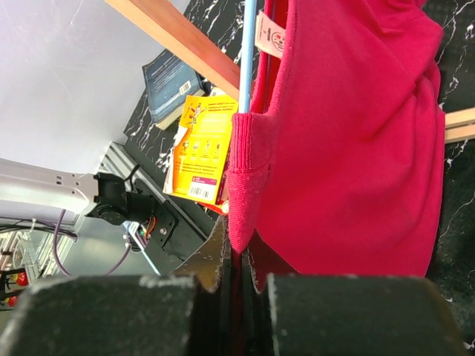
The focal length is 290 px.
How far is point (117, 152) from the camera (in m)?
0.818
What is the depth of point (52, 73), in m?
0.677
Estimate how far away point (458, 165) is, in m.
0.333
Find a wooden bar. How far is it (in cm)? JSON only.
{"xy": [156, 16], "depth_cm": 18.8}
